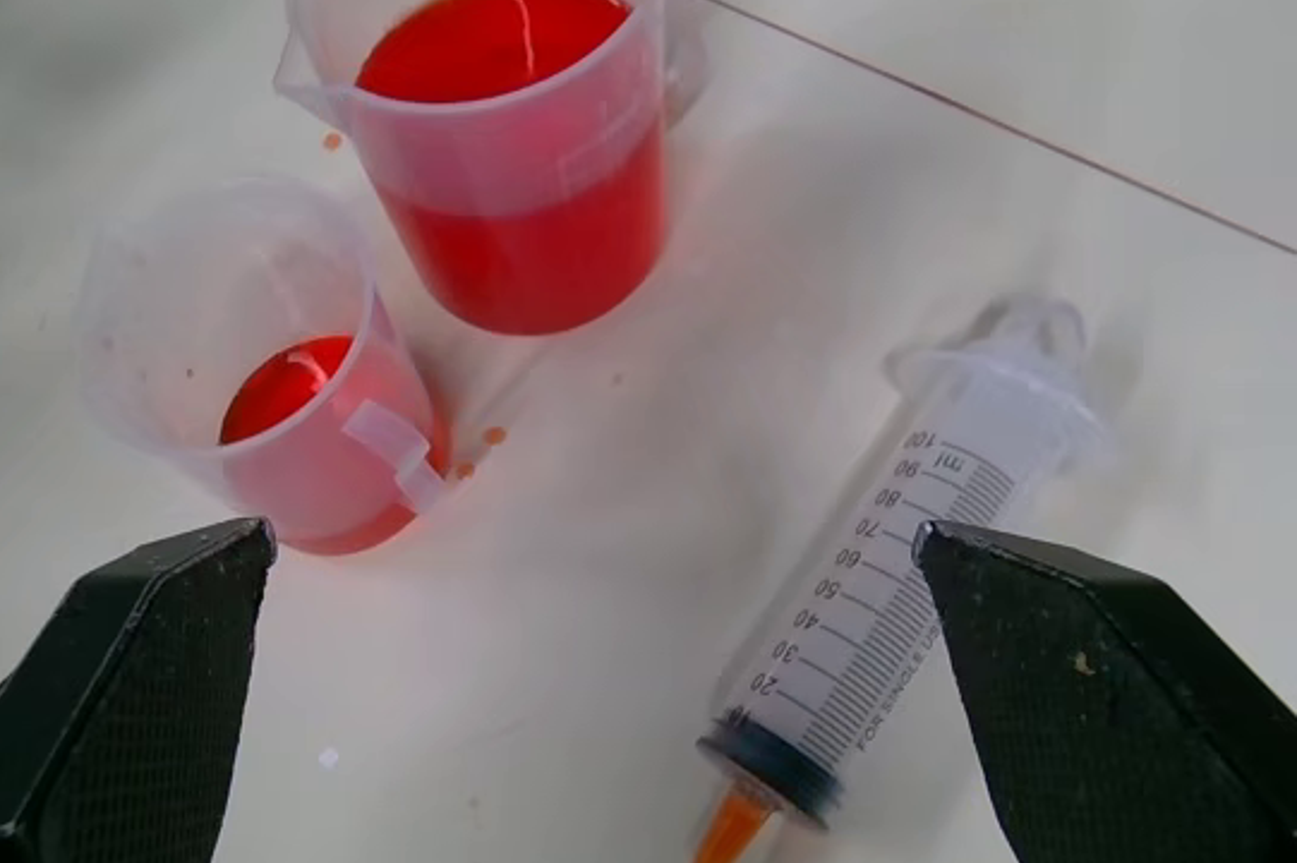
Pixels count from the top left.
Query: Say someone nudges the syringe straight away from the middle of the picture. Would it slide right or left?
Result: right
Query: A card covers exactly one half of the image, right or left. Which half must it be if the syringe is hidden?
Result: right
